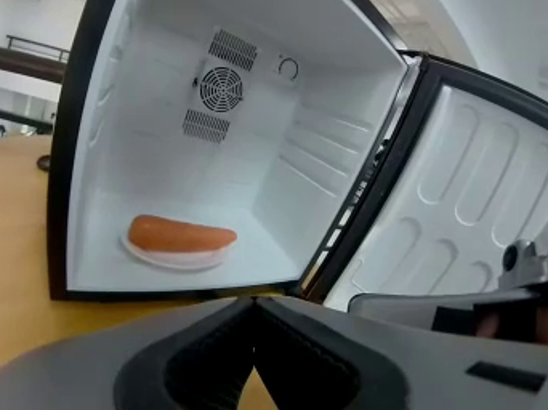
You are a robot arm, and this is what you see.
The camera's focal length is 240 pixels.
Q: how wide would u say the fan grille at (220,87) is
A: Roughly 7.5 cm.
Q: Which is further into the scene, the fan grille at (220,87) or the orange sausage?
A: The fan grille.
